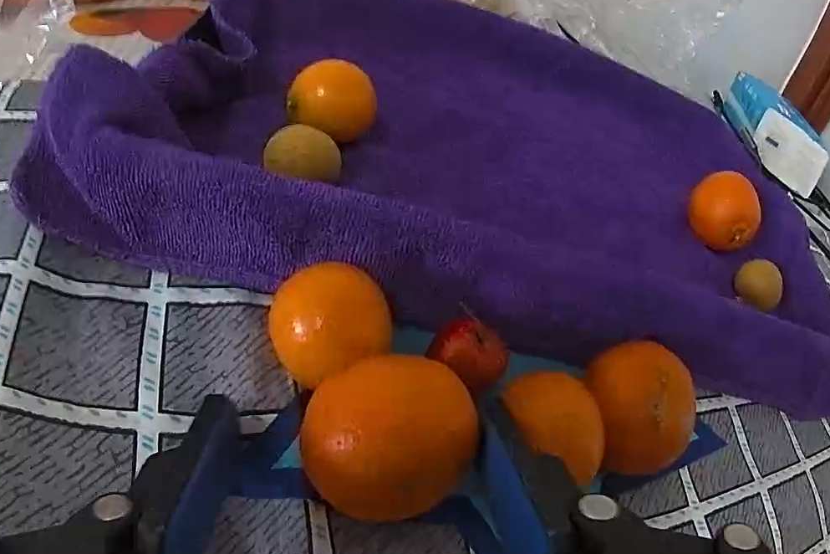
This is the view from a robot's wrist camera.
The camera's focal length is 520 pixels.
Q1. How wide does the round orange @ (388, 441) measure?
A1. 3.8 cm

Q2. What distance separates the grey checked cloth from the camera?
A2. 10.7 cm

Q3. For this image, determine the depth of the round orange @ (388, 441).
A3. 9.7 cm

